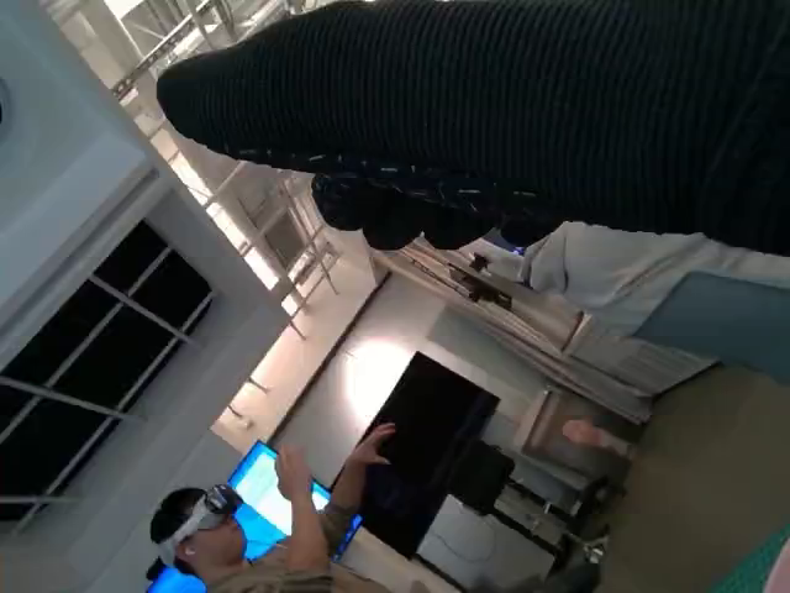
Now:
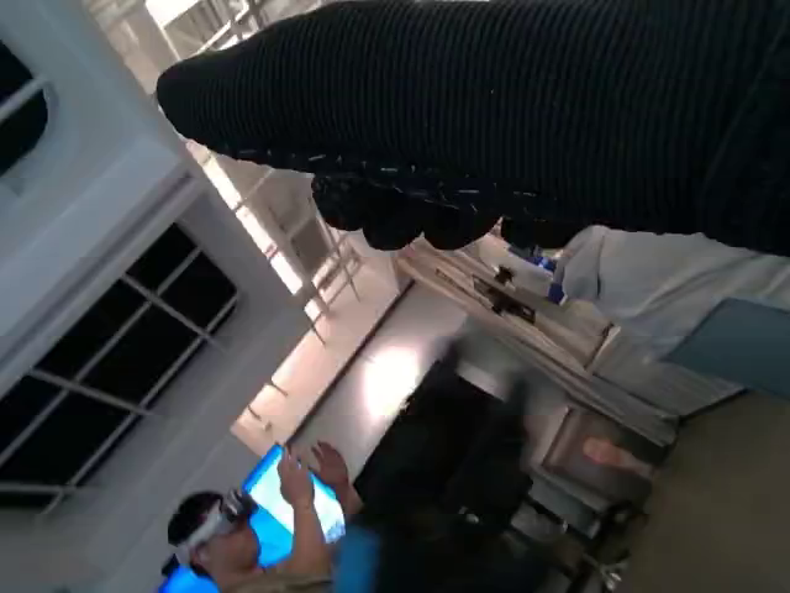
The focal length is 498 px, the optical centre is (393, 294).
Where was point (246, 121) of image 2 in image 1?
on the gripper
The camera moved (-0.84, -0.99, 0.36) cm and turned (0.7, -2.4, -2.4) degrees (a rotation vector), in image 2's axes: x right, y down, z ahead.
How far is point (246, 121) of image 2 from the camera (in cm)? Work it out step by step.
Match in image 1: it moves with the camera, so can't triangulate
Depth ≈ 7.9 cm
